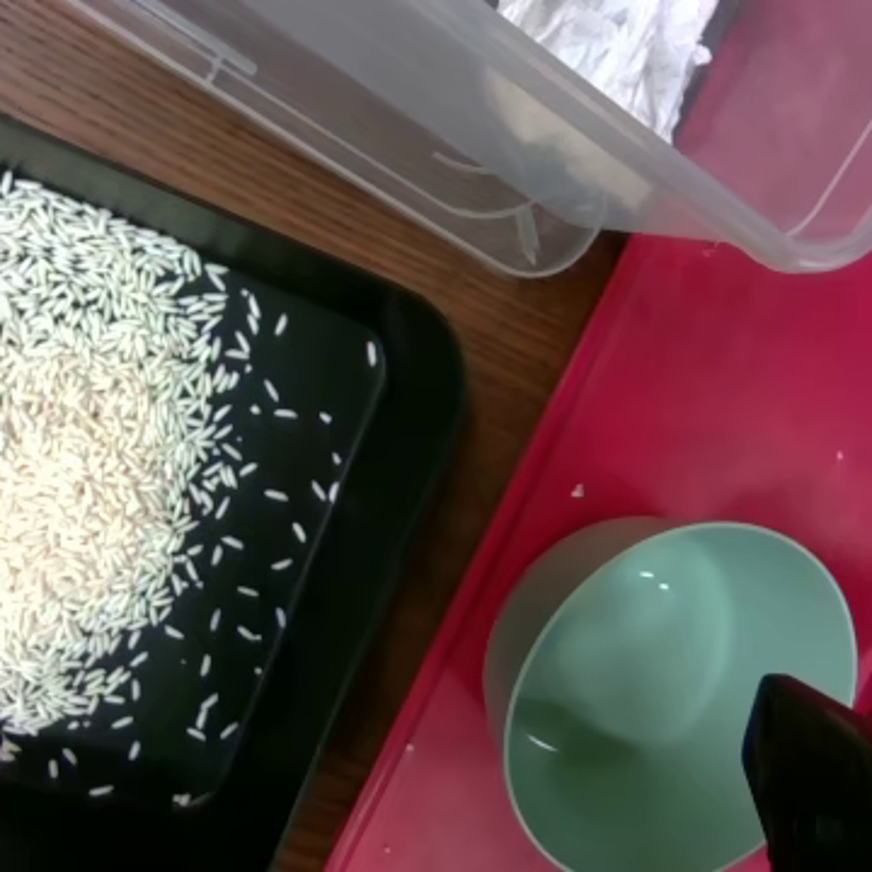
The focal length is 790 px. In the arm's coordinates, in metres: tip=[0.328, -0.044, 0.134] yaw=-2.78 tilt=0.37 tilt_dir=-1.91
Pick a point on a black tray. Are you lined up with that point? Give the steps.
Black tray: at (216, 834)
Where the gripper would land: (248, 470)
Offset right in the image ~ -0.013 m
Offset up in the image ~ -0.115 m
Image right, in the arm's axes = (cos(yaw), sin(yaw)) = (cos(-2.78), sin(-2.78)) = (-0.935, -0.354)
Image up, in the arm's axes = (-sin(yaw), cos(yaw)) = (0.354, -0.935)
Move = offset right * image right + offset up * image up = -0.013 * (-0.935, -0.354) + (-0.115) * (0.354, -0.935) = (-0.029, 0.112) m
Goal = tip + move = (0.328, -0.044) + (-0.029, 0.112) = (0.299, 0.068) m
Distance to move = sqrt((-0.029)**2 + 0.112**2) = 0.116 m
Lined up (within 0.02 m)? 0.116 >= 0.02, so no
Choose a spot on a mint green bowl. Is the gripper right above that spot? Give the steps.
Mint green bowl: at (657, 614)
Where the gripper would land: (248, 470)
Offset right in the image ~ 0.141 m
Offset up in the image ~ -0.058 m
Image right, in the arm's axes = (cos(yaw), sin(yaw)) = (cos(-2.78), sin(-2.78)) = (-0.935, -0.354)
Image up, in the arm's axes = (-sin(yaw), cos(yaw)) = (0.354, -0.935)
Move = offset right * image right + offset up * image up = 0.141 * (-0.935, -0.354) + (-0.058) * (0.354, -0.935) = (-0.152, 0.004) m
Goal = tip + move = (0.328, -0.044) + (-0.152, 0.004) = (0.176, -0.040) m
Distance to move = sqrt((-0.152)**2 + 0.004**2) = 0.152 m
Lined up (within 0.02 m)? 0.152 >= 0.02, so no
